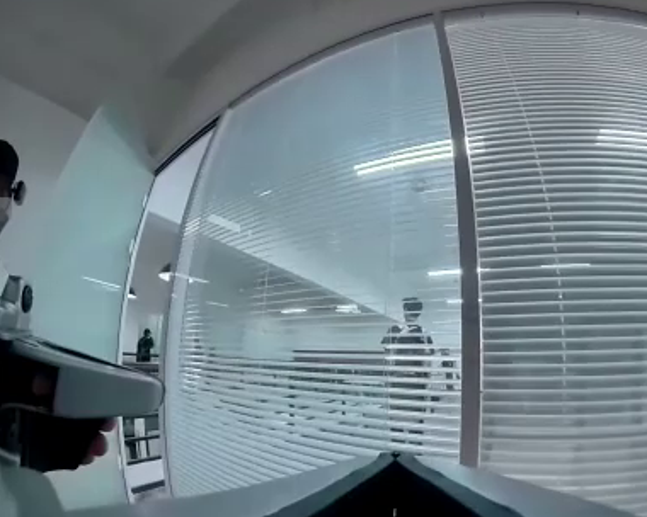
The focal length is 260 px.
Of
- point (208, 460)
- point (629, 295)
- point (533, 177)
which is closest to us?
point (629, 295)

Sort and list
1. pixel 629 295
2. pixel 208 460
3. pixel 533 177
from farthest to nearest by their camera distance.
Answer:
pixel 208 460
pixel 533 177
pixel 629 295

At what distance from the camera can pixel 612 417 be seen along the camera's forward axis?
191 mm

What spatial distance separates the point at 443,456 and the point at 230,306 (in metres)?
0.679

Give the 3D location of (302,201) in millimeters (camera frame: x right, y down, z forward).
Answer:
(-59, -155, 732)

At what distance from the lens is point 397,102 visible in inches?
26.88

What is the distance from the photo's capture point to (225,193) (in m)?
0.986

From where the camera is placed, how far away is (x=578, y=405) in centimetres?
23.5

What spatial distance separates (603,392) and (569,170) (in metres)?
0.432

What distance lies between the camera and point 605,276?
0.278 metres

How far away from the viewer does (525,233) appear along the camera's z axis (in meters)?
0.386

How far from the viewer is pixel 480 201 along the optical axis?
1.489 ft

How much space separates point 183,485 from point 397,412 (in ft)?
2.931

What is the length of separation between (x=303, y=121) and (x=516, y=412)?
0.999 metres

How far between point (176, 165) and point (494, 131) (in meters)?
1.731

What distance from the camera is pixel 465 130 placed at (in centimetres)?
53.2

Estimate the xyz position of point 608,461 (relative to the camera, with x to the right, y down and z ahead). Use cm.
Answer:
(44.9, 30.7, 16.0)

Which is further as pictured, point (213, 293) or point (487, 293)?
point (213, 293)

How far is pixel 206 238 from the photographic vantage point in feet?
3.138

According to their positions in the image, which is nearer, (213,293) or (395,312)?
(395,312)

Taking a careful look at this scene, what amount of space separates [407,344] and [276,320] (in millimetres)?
342

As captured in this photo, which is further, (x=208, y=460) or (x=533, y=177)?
(x=208, y=460)

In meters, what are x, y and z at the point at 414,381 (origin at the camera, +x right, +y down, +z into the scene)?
(0.161, 0.223, 0.408)
